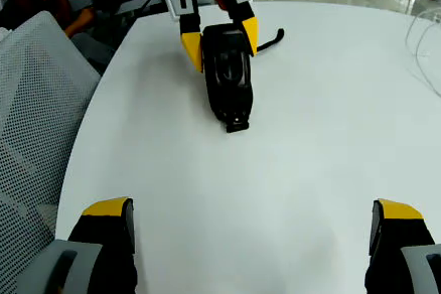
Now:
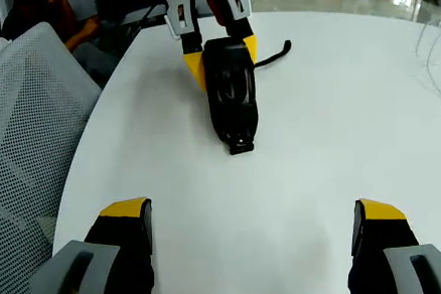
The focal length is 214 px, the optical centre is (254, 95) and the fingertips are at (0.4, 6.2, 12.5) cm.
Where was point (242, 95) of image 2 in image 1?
[238, 76]
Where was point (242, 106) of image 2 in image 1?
[238, 87]
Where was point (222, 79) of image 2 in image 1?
[220, 60]
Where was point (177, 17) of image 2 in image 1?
out of view
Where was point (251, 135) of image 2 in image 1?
[247, 114]
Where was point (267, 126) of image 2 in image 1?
[261, 110]
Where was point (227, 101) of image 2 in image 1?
[224, 82]
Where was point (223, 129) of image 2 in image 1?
[220, 108]
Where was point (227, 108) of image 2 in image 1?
[224, 89]
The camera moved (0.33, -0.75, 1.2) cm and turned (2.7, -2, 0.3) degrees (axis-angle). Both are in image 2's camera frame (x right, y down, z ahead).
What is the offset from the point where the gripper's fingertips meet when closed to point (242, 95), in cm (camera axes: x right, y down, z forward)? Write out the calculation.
Same point in image 1: (238, 76)
Lens distortion: small
Corrected for the turn = (238, 76) rotated by (-2.7, 2, -0.3) degrees = (245, 86)
Disparity in y = 86 − 95 = -9 px, too small to triangulate
Depth ≈ 19.3 cm
Right of the camera = (x − centre x) × depth / focal length = (242 − 254) × 19.3 / 214 = -1.1 cm
Down from the camera = (y − centre y) × depth / focal length = (95 − 95) × 19.3 / 214 = 0.0 cm
Offset = (right, down, depth) − fingertips = (-1.1, 0.0, 19.3) − (0.4, 6.2, 12.5) = (-1.5, -6.2, 6.8) cm
Would the fingertips close on that exact spot? no
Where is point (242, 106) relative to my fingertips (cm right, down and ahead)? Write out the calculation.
Same point in image 1: (238, 87)
Lens distortion: small
Corrected for the turn = (238, 87) rotated by (-2.7, 2, -0.3) degrees = (245, 97)
Disparity in y = 97 − 106 = -9 px, too small to triangulate
Depth ≈ 19.6 cm
Right of the camera = (x − centre x) × depth / focal length = (242 − 254) × 19.6 / 214 = -1.1 cm
Down from the camera = (y − centre y) × depth / focal length = (106 − 95) × 19.6 / 214 = 1.0 cm
Offset = (right, down, depth) − fingertips = (-1.1, 1.0, 19.6) − (0.4, 6.2, 12.5) = (-1.5, -5.2, 7.1) cm
Would the fingertips close on that exact spot? no
